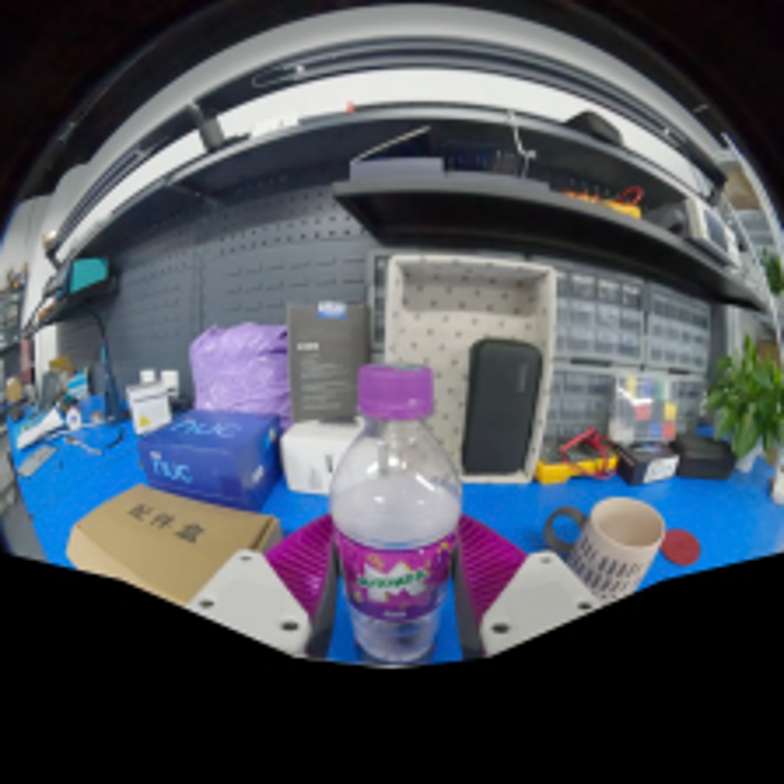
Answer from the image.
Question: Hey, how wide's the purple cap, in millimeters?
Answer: 19

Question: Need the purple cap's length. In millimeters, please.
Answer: 27

